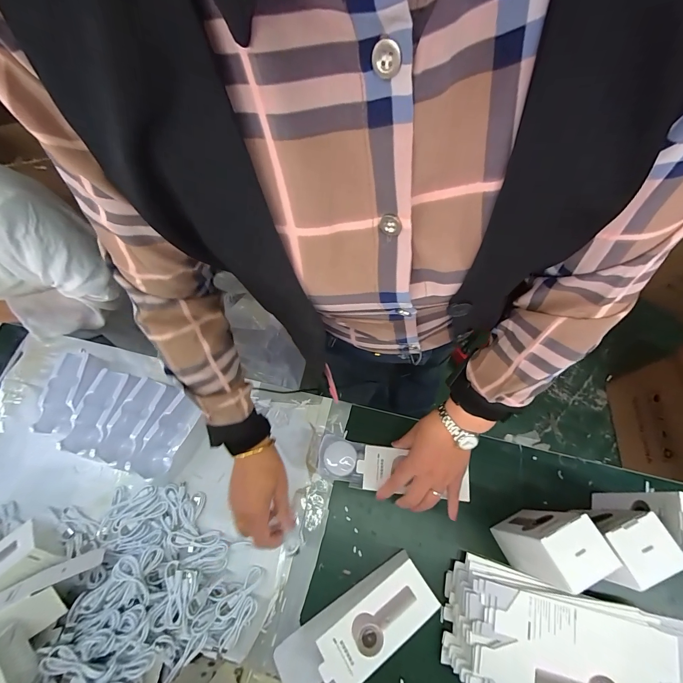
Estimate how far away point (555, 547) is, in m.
0.42
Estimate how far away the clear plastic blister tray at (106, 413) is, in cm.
61.1
